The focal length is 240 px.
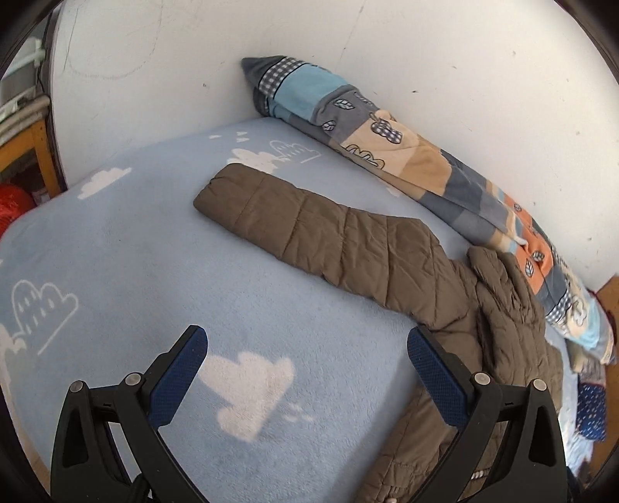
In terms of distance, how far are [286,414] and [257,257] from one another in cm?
18.8

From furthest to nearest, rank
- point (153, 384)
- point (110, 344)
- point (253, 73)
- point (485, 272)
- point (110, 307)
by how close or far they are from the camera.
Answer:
1. point (253, 73)
2. point (485, 272)
3. point (110, 307)
4. point (110, 344)
5. point (153, 384)

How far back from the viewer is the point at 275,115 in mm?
629

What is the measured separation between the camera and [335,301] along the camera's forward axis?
292mm

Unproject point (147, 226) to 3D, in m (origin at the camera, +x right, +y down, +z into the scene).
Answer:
(-0.214, -0.042, 0.265)

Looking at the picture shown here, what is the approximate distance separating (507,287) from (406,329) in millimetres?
302

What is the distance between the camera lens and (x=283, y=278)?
29.0 centimetres

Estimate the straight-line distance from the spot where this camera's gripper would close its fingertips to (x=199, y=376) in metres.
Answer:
0.137

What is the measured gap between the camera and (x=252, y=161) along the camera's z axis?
44.2cm

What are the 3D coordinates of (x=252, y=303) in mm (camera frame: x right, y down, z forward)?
(-61, 50, 254)

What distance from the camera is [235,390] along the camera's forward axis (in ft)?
0.619

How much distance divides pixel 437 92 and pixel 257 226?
95.1 centimetres

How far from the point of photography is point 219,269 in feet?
0.875

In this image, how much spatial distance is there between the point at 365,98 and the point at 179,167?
49.8 centimetres

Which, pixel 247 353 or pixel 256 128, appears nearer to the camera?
pixel 247 353

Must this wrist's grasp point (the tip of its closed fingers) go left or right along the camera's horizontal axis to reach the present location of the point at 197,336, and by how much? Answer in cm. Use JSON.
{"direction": "left", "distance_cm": 5.2}

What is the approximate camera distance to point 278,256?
0.298m

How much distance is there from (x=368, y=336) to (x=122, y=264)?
1.017 feet

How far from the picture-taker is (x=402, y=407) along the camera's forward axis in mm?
219

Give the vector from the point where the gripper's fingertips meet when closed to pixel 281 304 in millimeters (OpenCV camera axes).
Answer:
(-29, 18, 134)

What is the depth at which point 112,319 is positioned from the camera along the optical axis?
180 millimetres

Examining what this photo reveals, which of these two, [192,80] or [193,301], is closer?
[193,301]

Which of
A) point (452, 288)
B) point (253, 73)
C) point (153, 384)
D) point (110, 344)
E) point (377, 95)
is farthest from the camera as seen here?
point (377, 95)

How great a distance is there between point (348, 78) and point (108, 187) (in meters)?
1.018

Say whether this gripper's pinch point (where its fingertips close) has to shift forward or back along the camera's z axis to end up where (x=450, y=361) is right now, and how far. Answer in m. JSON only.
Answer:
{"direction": "back", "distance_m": 0.057}

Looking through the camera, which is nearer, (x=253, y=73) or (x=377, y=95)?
(x=253, y=73)

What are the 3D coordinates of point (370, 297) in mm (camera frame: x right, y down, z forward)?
(79, 49, 288)
